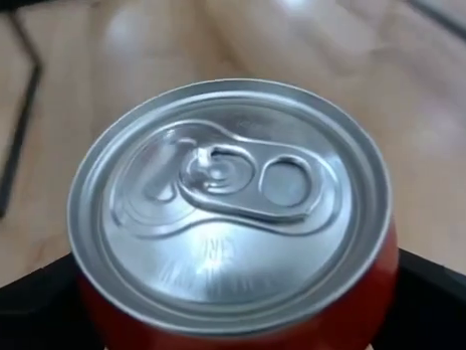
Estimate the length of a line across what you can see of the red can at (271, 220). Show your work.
Physical size ≈ 6.6 cm
Opposite edges: (68, 220), (390, 220)
Size in the image = 390 - 68 = 322 px
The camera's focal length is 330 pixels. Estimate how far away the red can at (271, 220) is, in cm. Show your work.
Depth = focal length × physical size / size in the image = 330 × 6.6 / 322 = 6.8 cm
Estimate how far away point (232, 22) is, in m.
0.37
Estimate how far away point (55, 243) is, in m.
0.20
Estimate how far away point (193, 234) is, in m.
0.07
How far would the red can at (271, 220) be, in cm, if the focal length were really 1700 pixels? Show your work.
Depth = focal length × physical size / size in the image = 1700 × 6.6 / 322 = 34.8 cm
